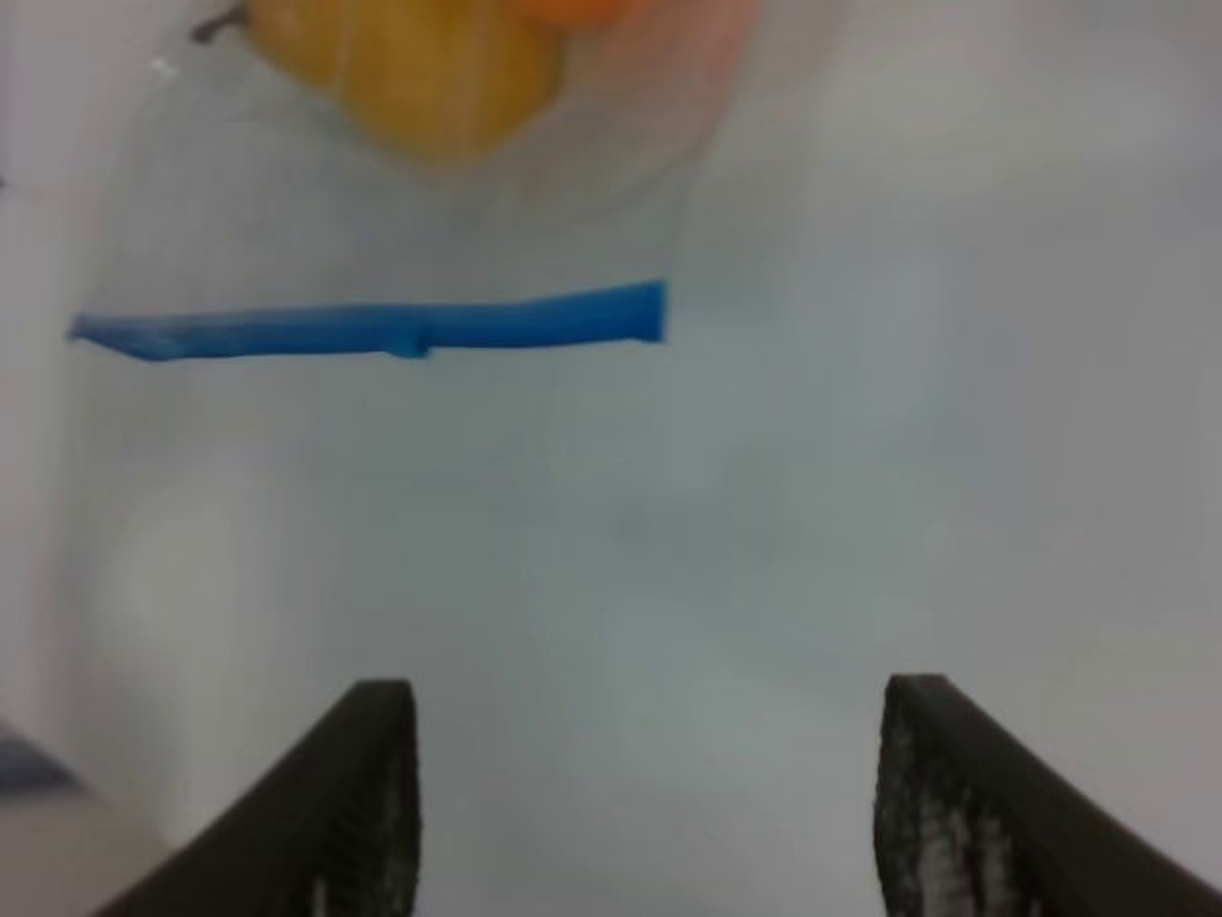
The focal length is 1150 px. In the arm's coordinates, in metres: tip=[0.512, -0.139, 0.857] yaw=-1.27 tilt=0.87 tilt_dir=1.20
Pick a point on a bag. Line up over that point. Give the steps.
Bag: pixel (358, 176)
Going straight down, the gripper lands at: (1119, 680)
Error right in the picture ≈ -0.267 m
Error up in the picture ≈ 0.169 m
Picture right, in the arm's axes = (cos(yaw), sin(yaw)) = (cos(-1.27), sin(-1.27)) = (0.296, -0.955)
Picture up, in the arm's axes = (-sin(yaw), cos(yaw)) = (0.955, 0.296)
Move = error right × picture right + error up × picture up = -0.267 × (0.296, -0.955) + 0.169 × (0.955, 0.296) = (0.082, 0.305) m
Target = tip + move = (0.512, -0.139) + (0.082, 0.305) = (0.594, 0.166) m
Length of the move = √(0.082² + 0.305²) = 0.316 m
Lined up to begin with (within 0.02 m)? 0.316 ≥ 0.02, so no
